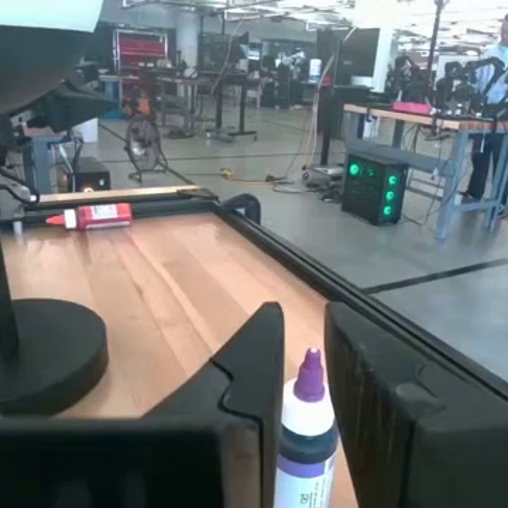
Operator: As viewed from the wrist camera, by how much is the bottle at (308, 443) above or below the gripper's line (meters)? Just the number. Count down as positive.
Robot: 0.071
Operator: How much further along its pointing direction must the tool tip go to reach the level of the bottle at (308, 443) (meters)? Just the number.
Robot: 0.040
